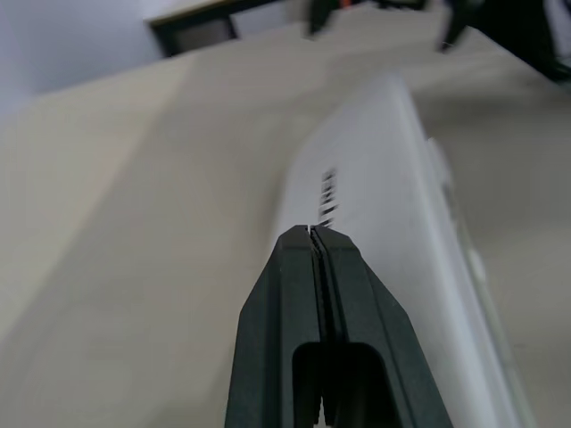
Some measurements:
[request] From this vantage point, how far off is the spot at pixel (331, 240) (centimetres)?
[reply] 8.0 cm
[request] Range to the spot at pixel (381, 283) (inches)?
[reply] 2.7 in
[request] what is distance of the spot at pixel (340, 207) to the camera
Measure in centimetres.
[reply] 14.1 cm
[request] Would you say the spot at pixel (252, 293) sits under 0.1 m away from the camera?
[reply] Yes
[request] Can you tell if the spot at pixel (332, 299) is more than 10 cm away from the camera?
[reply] No
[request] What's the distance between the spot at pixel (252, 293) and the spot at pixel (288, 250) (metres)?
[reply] 0.012 m
